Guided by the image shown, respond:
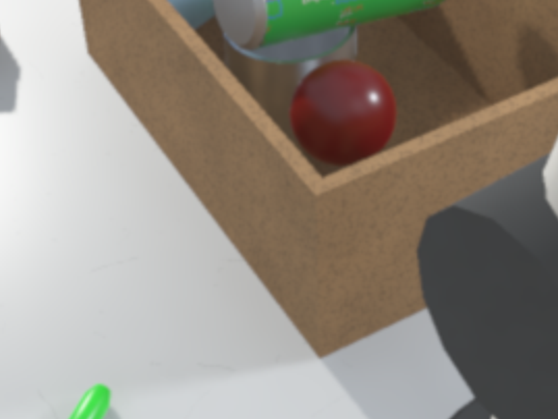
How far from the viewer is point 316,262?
64.9cm

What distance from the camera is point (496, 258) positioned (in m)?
0.458

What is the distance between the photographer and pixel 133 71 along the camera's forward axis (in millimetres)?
805

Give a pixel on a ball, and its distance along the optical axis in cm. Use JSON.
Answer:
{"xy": [343, 113], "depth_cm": 68.4}

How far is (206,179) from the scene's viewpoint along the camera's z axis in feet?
2.485

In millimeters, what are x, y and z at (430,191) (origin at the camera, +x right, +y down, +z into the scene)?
(74, -9, 658)

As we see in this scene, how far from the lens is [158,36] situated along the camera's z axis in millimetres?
735

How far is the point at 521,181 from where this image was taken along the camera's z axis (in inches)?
18.48

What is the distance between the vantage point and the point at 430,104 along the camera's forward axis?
0.834 metres

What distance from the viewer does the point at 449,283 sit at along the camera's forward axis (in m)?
0.495
